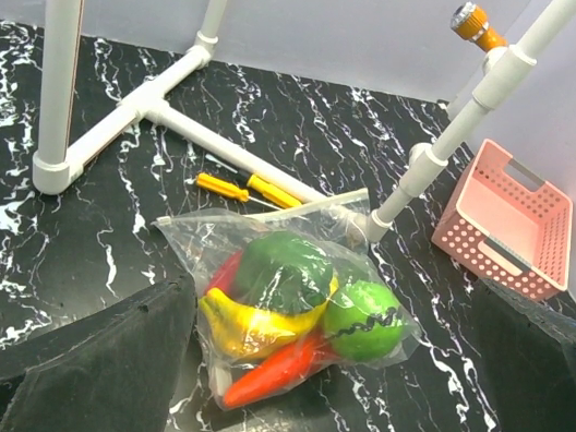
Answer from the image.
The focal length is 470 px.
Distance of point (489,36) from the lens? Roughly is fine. 547 mm.
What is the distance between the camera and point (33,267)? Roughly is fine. 477 mm.
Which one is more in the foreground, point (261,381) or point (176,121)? Point (261,381).
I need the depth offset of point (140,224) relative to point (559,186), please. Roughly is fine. -319 mm.
